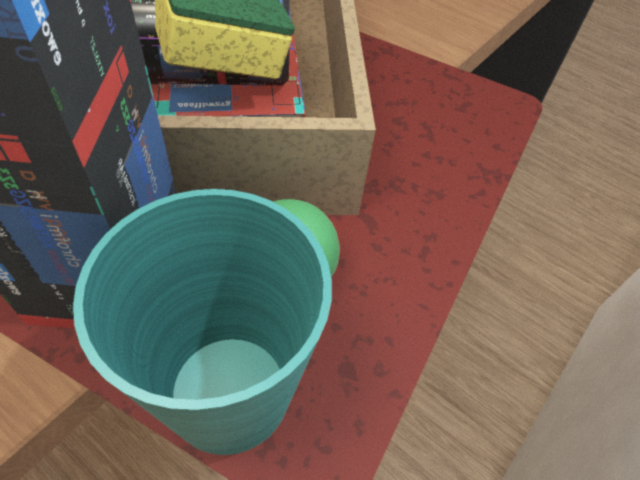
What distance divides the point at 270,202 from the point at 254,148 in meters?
0.095

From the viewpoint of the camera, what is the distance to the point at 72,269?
236 millimetres

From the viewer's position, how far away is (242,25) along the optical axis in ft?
0.996

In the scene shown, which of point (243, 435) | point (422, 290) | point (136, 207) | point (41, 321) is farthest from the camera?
point (422, 290)

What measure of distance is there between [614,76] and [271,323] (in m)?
1.681

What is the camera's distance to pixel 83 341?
6.64 inches

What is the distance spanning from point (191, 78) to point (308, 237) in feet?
0.692

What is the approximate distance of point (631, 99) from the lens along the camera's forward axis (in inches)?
59.41

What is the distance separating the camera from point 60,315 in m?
0.275

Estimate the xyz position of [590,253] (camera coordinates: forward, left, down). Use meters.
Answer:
(1.169, -0.605, 0.030)

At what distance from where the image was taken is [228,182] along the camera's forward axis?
315 mm

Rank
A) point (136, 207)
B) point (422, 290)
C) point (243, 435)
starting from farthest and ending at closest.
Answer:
point (422, 290) > point (136, 207) > point (243, 435)

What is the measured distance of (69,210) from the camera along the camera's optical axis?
200mm

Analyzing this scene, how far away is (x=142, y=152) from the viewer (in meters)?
0.237

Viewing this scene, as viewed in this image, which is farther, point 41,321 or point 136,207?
point 41,321

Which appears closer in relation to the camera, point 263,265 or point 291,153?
point 263,265

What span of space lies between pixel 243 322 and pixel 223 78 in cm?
17.9

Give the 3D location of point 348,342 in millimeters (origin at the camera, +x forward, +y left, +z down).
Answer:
(293, -16, 58)

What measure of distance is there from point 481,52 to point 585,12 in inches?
14.54

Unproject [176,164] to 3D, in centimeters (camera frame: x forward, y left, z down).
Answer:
(30.1, 8.3, -4.3)

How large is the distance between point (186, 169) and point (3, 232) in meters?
0.110

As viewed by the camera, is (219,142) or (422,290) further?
(422,290)

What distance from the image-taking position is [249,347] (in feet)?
0.930
